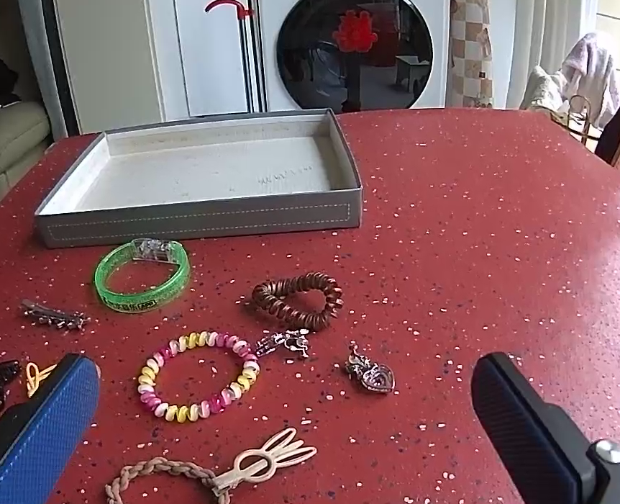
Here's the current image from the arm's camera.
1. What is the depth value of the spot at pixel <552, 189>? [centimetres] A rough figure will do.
approx. 42 cm
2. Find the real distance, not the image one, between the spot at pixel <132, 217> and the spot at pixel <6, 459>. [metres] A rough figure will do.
approx. 0.30 m
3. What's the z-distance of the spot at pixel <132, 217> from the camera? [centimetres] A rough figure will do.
approx. 34 cm
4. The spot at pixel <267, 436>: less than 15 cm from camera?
nope
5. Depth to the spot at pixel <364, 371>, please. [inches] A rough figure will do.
approx. 10 in
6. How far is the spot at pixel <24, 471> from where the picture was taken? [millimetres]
approx. 65 mm
